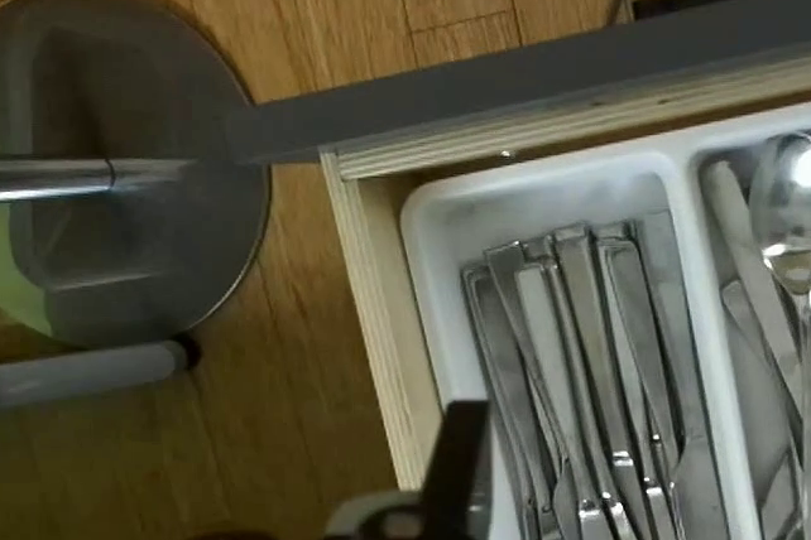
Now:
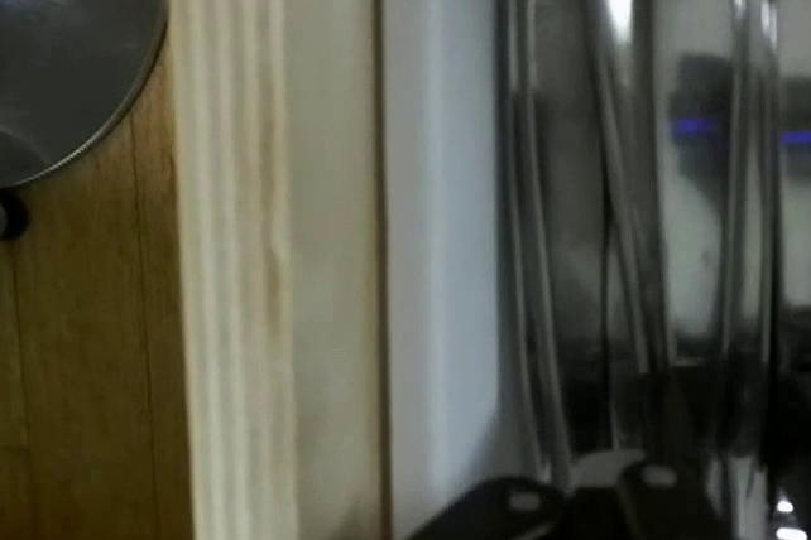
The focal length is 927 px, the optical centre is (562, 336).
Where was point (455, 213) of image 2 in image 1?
[458, 377]
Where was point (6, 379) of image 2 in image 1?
[207, 470]
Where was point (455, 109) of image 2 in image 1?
[450, 342]
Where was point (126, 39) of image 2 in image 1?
[243, 207]
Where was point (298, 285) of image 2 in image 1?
[411, 423]
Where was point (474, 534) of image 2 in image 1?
on the gripper
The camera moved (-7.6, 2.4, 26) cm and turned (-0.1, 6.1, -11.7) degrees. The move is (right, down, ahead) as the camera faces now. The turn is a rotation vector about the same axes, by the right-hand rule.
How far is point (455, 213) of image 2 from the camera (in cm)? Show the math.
Same point in image 1: (458, 377)
Lens distortion: small
Corrected for the turn = (458, 377) rotated by (0.1, -6.1, 11.7) degrees = (351, 344)
Disparity in y = 344 − 213 = 131 px
Pixels from centre = 344 − 336 = 8 px
Depth = (focal length × move down − pixels from centre × move ahead) ÷ disparity = (927 × 2.4 − 8 × 26) ÷ 131 = (2224.8 − 208) ÷ 131 = 2016.8 ÷ 131 = 15.4 cm
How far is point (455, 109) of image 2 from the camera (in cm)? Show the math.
Same point in image 1: (450, 342)
Lens distortion: small
Corrected for the turn = (450, 342) rotated by (0.1, -6.1, 11.7) degrees = (350, 307)
Disparity in y = 307 − 109 = 198 px
Pixels from centre = 307 − 336 = -29 px
Depth = (focal length × move down − pixels from centre × move ahead) ÷ disparity = (927 × 2.4 − (-29) × 26) ÷ 198 = (2224.8 − (-754)) ÷ 198 = 2978.8 ÷ 198 = 15.0 cm
